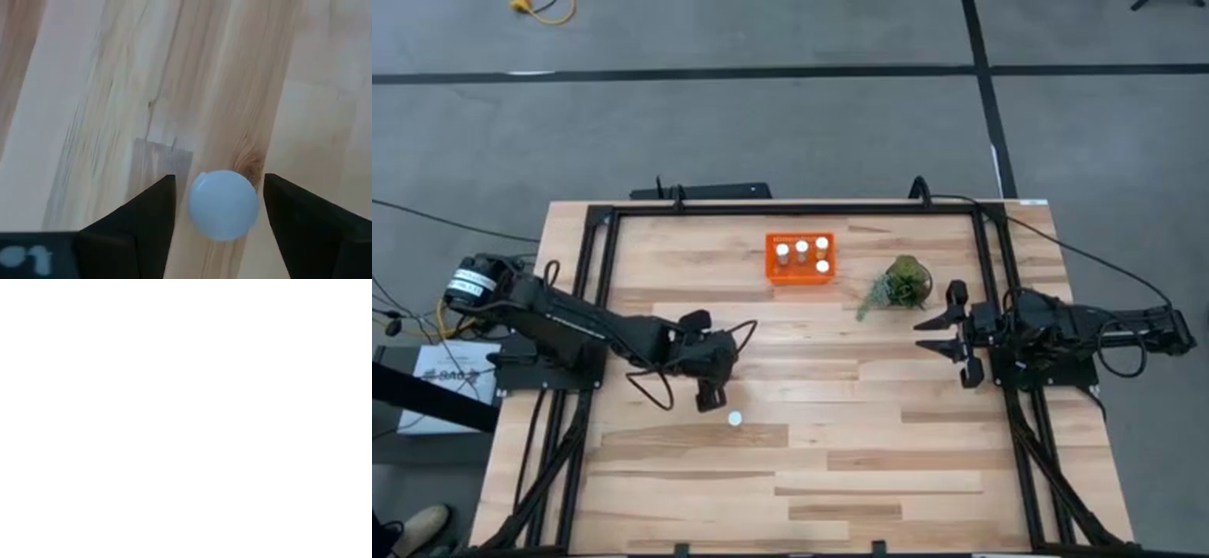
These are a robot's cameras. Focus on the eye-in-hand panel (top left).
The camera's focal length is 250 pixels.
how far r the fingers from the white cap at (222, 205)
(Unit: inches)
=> 0.7
